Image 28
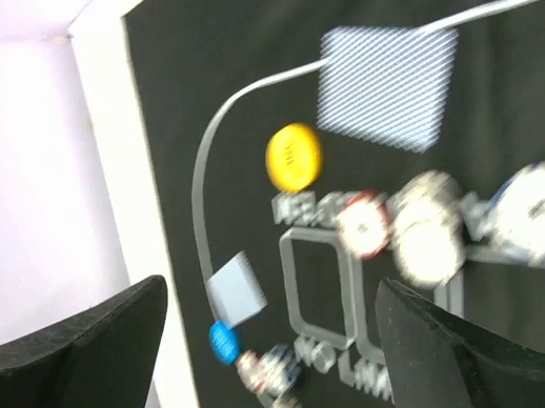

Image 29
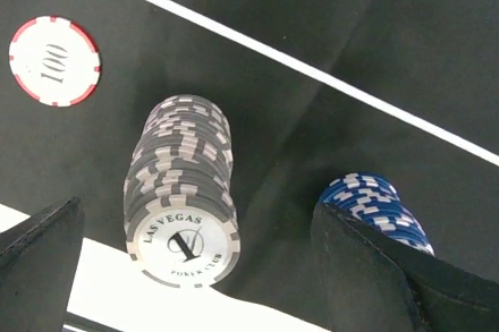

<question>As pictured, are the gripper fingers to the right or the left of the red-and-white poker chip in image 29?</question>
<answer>Right</answer>
